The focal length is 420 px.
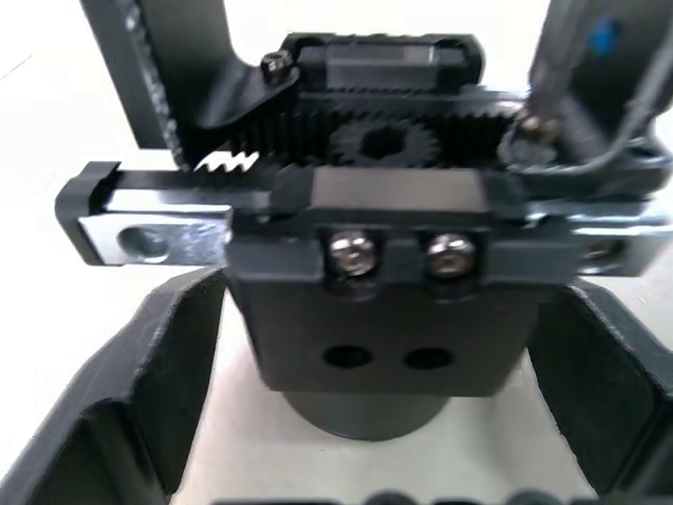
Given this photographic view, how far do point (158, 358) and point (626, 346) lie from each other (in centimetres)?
7.1

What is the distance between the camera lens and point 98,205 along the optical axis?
2.14 inches

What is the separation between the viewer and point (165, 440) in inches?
2.54

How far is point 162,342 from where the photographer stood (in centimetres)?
6.3

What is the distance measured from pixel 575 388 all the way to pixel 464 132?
0.161 feet

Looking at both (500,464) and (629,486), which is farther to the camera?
(500,464)

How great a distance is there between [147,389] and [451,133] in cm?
6.0

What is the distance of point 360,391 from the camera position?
2.39 inches

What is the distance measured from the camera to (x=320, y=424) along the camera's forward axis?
0.090 m

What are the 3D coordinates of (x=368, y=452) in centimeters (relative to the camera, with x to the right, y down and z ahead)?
(0.7, 4.4, 8.9)

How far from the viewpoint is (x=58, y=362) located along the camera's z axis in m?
0.105

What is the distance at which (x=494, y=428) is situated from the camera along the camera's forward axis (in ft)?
0.296

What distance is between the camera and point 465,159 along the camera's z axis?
0.066 m

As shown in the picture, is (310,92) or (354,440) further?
(354,440)

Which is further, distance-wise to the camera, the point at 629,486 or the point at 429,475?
the point at 429,475

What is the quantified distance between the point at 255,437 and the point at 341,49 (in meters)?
0.080

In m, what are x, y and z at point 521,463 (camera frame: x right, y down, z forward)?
(0.038, 0.044, 0.085)

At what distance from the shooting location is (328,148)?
0.065 m

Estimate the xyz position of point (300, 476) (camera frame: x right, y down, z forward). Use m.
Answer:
(-0.007, 0.047, 0.086)

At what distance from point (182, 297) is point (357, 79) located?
0.046m
